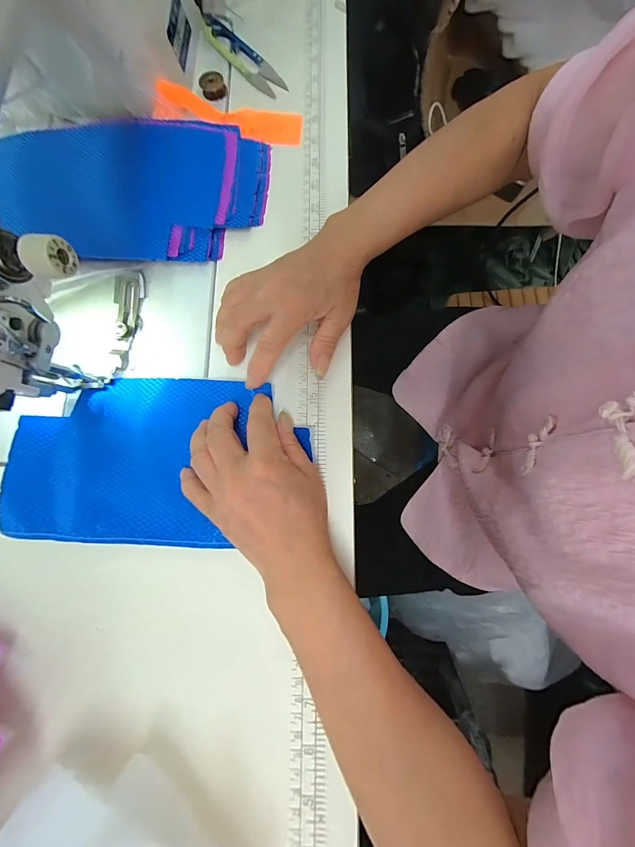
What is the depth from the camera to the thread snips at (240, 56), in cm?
32.5
